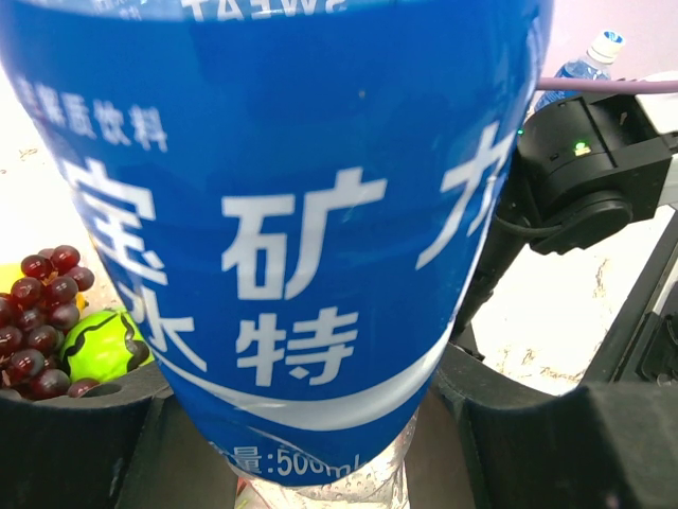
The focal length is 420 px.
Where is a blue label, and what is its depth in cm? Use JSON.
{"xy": [286, 177], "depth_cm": 4.6}
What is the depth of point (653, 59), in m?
0.642
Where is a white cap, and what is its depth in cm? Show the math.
Location: (608, 42)
Endpoints: (594, 39), (618, 53)
Size in the image = sqrt((618 - 594)^2 + (53 - 39)^2) = 28 px
True size: about 3.2 cm
Distance = focal length * true size / size in the image = 420 * 3.2 / 28 = 48.0 cm
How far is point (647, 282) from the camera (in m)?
0.584
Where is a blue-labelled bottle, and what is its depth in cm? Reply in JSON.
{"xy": [591, 66], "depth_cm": 49.3}
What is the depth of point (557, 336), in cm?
50.0
